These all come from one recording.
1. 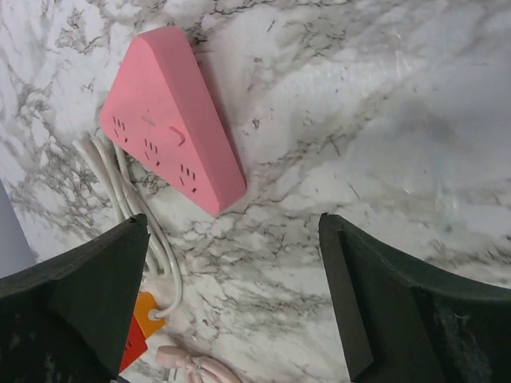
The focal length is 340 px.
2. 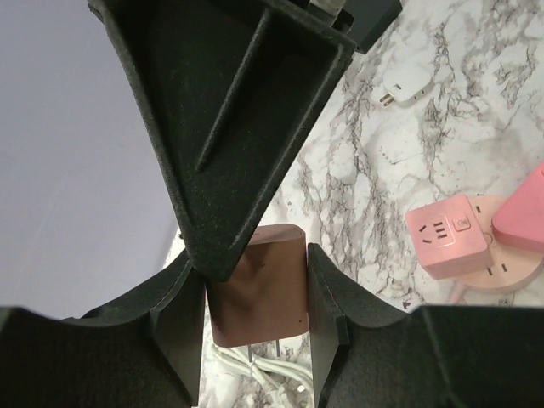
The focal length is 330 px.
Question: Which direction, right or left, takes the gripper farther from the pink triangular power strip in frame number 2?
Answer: left

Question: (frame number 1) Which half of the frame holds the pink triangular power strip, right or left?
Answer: left

